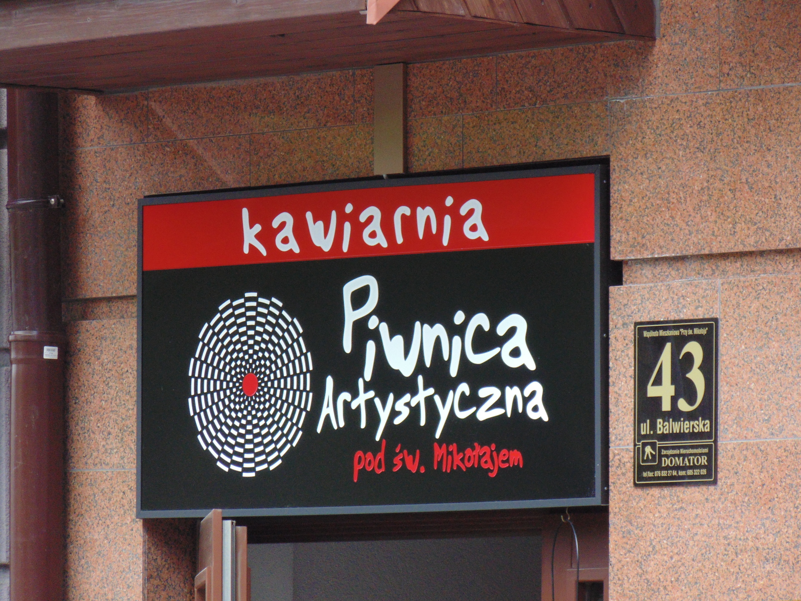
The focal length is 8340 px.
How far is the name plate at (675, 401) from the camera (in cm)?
1560.0
